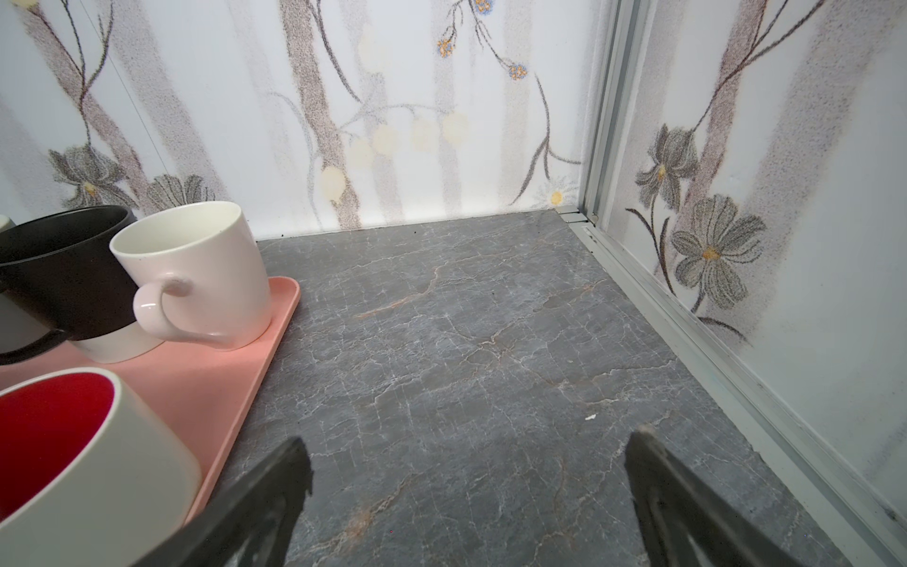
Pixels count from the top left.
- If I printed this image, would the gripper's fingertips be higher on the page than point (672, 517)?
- yes
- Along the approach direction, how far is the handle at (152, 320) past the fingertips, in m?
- 0.106 m
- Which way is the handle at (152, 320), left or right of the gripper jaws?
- left
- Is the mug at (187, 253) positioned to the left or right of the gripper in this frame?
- left
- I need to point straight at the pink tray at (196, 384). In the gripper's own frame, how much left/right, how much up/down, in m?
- 0.211 m left and 0.101 m down
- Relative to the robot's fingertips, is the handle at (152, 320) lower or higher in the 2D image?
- higher
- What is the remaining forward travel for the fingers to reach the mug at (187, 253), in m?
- 0.140 m
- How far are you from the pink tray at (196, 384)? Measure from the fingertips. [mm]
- 267 mm
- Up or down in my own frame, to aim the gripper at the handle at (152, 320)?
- down
